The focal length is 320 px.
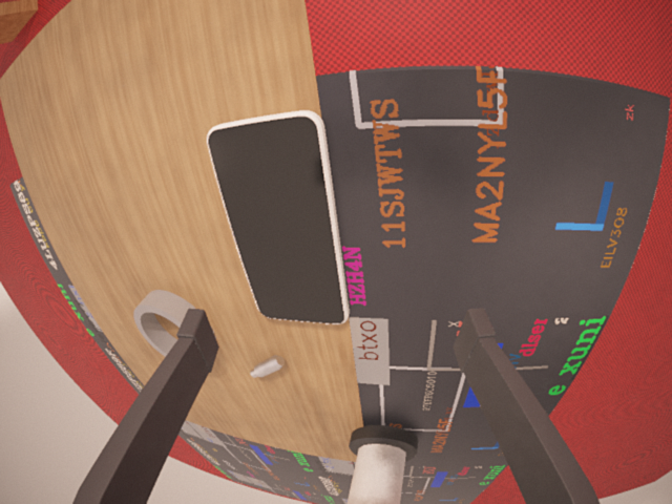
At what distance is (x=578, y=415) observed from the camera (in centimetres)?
122.4

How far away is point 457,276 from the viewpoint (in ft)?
0.667

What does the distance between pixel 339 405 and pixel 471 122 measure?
12.26 inches

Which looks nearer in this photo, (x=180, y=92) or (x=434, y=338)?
(x=180, y=92)

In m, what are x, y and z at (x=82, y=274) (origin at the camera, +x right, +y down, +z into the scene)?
(-0.335, 0.030, 0.322)

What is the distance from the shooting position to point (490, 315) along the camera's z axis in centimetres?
21.5

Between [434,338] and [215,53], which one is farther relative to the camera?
[434,338]

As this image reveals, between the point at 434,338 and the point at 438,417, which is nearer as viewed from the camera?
the point at 434,338

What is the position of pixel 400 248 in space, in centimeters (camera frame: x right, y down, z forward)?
(4.2, -0.2, 20.1)

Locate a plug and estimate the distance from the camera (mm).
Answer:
[268, 366], 289 mm

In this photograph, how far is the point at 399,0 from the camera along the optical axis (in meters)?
0.549

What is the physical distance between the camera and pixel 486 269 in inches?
7.68

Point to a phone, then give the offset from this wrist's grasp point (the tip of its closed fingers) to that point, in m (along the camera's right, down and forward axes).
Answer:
(282, 214), offset (-0.033, -0.056, 0.074)

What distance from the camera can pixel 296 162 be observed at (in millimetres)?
175

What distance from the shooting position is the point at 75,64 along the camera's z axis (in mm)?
166

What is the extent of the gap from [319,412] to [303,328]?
0.154 m

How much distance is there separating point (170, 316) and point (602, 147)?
36.1 cm

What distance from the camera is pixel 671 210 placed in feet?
1.952

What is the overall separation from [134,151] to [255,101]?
11.5cm
